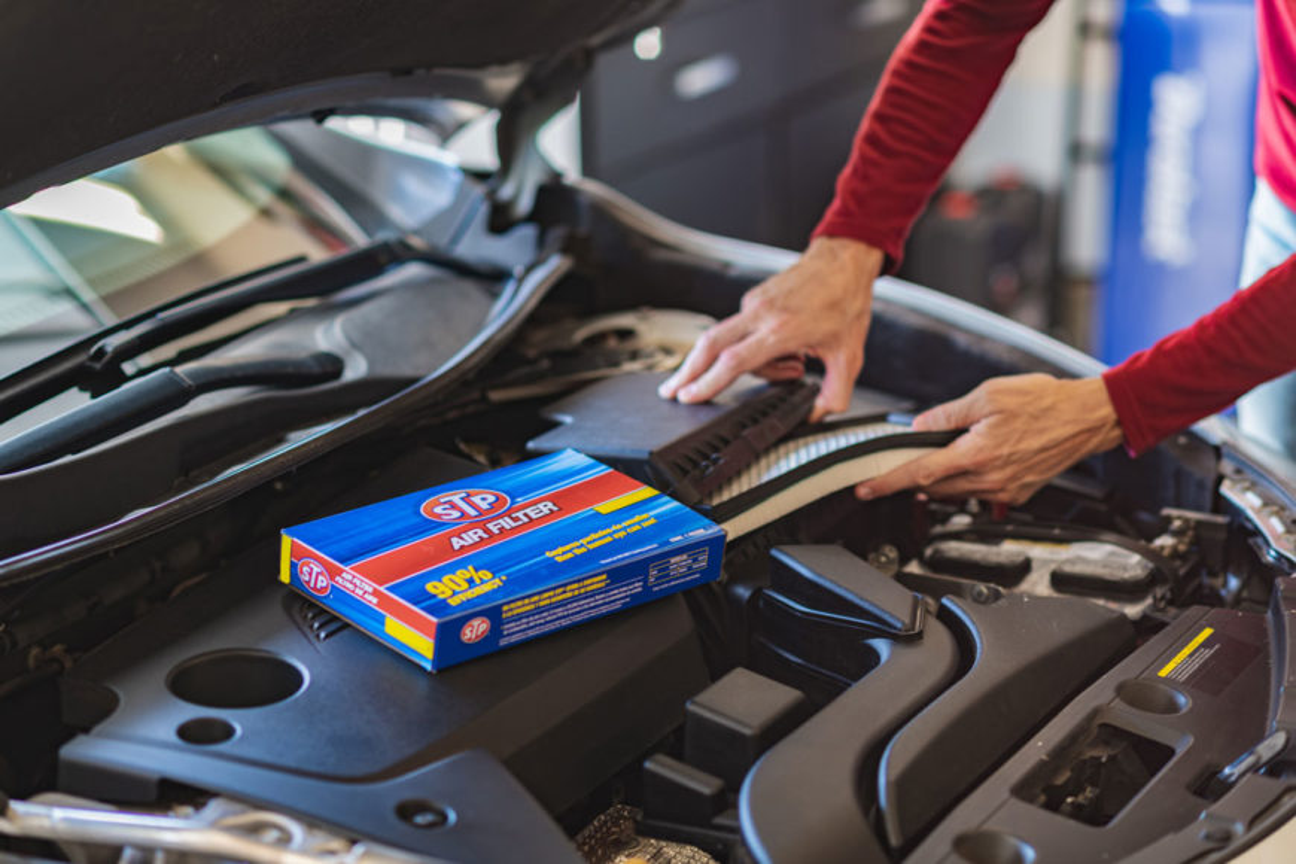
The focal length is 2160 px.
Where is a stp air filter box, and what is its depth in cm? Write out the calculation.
Position in the image: (501, 557)
Edges: (280, 578), (721, 531)
Size in pixels = sqrt((721 - 280)^2 + (578 - 531)^2) = 443 px
True size: about 28.7 cm
Depth = focal length * true size / size in pixels = 2160 * 28.7 / 443 = 139.9 cm
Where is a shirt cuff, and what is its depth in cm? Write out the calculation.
Position in the image: (1128, 410)
Edges: (1113, 367), (1143, 452)
Size in pixels = sqrt((1143 - 1113)^2 + (452 - 367)^2) = 90 px
True size: about 7.1 cm
Depth = focal length * true size / size in pixels = 2160 * 7.1 / 90 = 170.4 cm
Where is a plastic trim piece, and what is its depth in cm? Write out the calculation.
Position in the image: (992, 699)
Edges: (882, 821), (1085, 601)
Size in pixels = sqrt((1085 - 882)^2 + (821 - 601)^2) = 299 px
True size: about 18.9 cm
Depth = focal length * true size / size in pixels = 2160 * 18.9 / 299 = 136.5 cm
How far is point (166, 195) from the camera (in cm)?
175.1
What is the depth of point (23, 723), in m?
1.372
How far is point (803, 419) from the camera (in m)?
1.673
